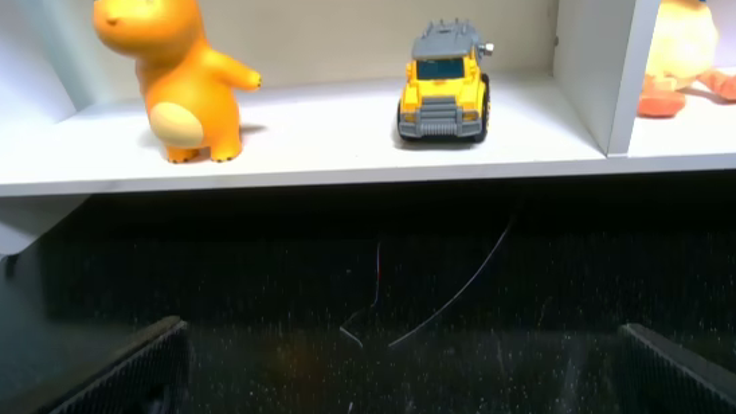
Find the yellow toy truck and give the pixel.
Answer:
(445, 84)
